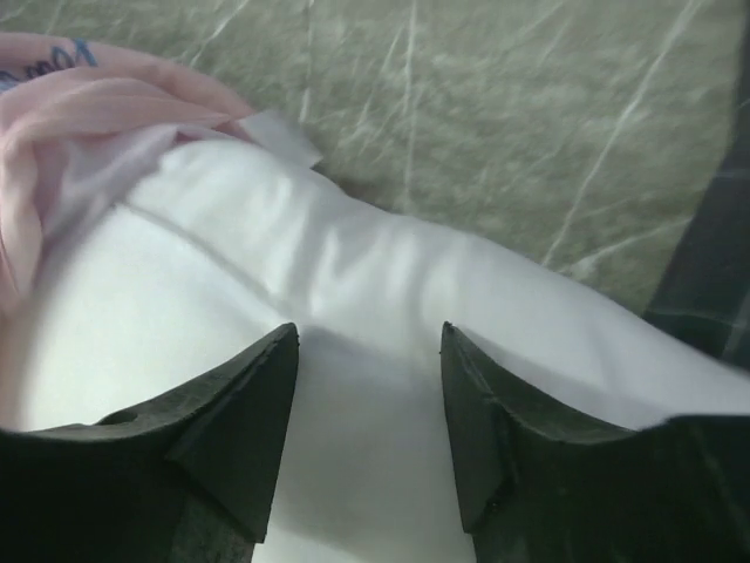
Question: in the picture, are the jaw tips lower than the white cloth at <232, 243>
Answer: Yes.

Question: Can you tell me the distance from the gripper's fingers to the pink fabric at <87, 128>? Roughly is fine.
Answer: 7 inches, roughly.

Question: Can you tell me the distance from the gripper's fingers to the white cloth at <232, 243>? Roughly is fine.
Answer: 3 inches, roughly.

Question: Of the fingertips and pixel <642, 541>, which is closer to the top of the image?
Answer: The fingertips are nearer the top of the image than pixel <642, 541>.

